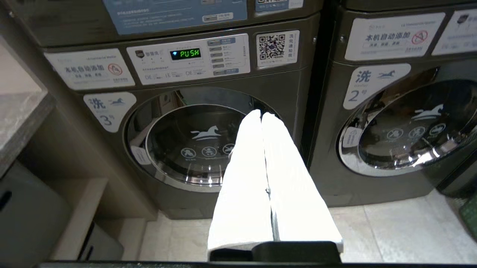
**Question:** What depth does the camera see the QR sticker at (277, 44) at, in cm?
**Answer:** roughly 58.0 cm

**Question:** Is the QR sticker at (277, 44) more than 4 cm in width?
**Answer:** yep

